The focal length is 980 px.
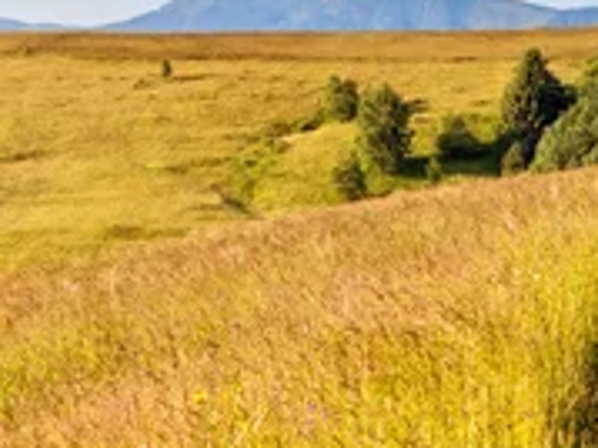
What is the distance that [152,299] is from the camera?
9951mm

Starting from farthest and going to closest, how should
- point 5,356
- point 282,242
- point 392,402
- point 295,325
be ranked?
point 282,242 > point 5,356 > point 295,325 > point 392,402

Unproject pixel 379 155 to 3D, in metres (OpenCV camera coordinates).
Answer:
(6.27, -5.33, 75.38)

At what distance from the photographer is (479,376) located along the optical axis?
4.44 m

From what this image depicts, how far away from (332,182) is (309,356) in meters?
70.4

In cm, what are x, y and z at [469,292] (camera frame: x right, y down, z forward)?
(106, 42, 603)

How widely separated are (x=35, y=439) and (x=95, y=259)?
43.8ft

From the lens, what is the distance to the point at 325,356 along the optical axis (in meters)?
5.23

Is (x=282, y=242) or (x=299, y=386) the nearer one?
(x=299, y=386)

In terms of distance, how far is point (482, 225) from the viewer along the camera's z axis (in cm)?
1041

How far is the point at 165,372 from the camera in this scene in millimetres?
6221

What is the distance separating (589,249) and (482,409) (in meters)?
4.27

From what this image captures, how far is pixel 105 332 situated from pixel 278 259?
106 inches

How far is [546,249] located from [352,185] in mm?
66644

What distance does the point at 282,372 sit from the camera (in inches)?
202

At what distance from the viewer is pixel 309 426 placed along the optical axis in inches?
163

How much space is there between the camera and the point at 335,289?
7.53m

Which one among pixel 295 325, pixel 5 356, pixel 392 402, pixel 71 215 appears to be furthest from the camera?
pixel 71 215

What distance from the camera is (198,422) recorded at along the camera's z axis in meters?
4.58

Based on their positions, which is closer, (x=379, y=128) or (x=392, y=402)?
(x=392, y=402)

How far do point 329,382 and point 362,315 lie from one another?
1.29 metres

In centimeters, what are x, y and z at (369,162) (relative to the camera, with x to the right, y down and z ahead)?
(550, -482, 7545)

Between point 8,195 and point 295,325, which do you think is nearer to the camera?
point 295,325
